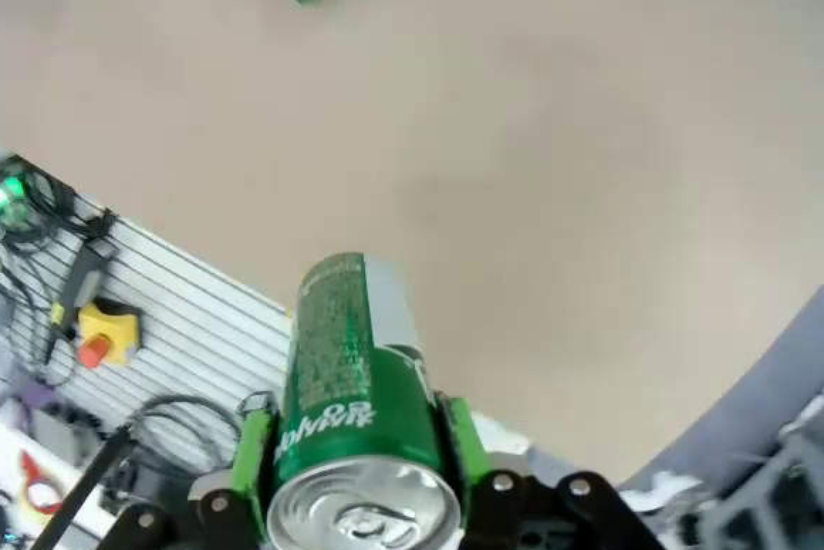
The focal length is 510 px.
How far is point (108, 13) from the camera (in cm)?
37.5
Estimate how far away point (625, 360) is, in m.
0.469
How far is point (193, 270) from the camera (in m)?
0.664
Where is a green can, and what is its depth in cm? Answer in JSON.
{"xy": [364, 505], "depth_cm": 11.6}
